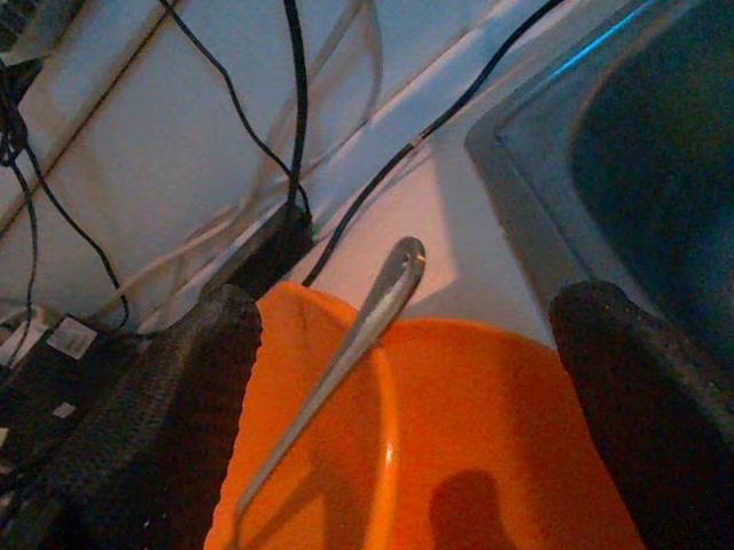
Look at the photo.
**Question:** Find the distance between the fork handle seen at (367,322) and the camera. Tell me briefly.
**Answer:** 12.9 centimetres, roughly.

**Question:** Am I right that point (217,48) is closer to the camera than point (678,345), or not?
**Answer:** No

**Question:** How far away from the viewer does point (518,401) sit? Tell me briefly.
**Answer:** I'd say 14.9 centimetres.

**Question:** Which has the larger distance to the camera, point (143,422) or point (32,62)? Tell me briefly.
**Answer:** Point (32,62), by depth.

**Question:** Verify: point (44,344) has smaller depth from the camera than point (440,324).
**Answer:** No

